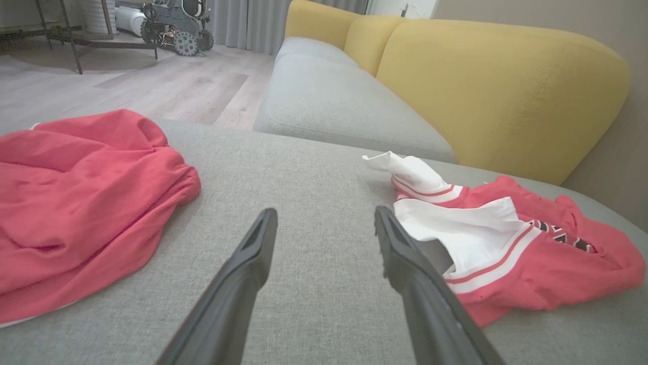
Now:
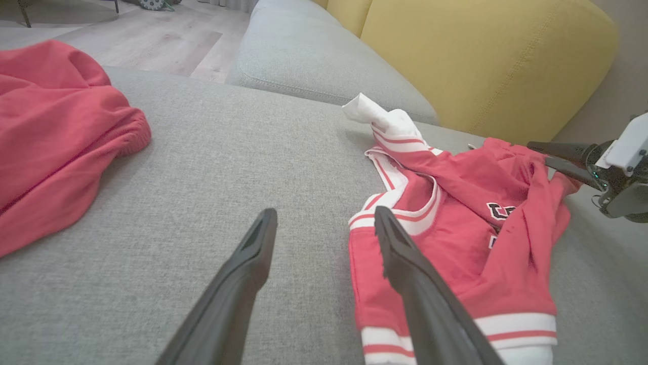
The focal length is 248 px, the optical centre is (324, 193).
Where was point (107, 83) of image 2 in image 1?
[165, 143]
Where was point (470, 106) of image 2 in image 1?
[485, 142]
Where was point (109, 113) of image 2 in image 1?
[171, 172]
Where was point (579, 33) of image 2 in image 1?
[588, 72]
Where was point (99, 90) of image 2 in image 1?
[163, 153]
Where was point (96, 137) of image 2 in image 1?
[162, 193]
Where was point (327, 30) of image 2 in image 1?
[345, 72]
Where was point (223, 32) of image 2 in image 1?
[249, 74]
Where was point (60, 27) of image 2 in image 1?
[106, 73]
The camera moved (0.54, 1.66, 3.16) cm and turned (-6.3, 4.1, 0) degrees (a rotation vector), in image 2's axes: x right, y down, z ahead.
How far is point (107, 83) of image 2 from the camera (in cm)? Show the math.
Match in image 1: (165, 143)
Lens distortion: too large to triangulate
Estimated depth ≈ 21.8 cm
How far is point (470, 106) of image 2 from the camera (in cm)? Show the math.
Match in image 1: (485, 142)
Lens distortion: small
Without the rotation = (485, 142) rotated by (6.3, -4.1, 0) degrees = (465, 116)
Disparity in y = 116 − 106 = 10 px
Pixels from centre = 116 − 193 = -77 px
Depth = (focal length × move down − pixels from centre × move ahead) ÷ disparity = (248 × 1.66 − (-77) × 3.16) ÷ 10 = (411.68 − (-243.32)) ÷ 10 = 655 ÷ 10 = 65.5 cm
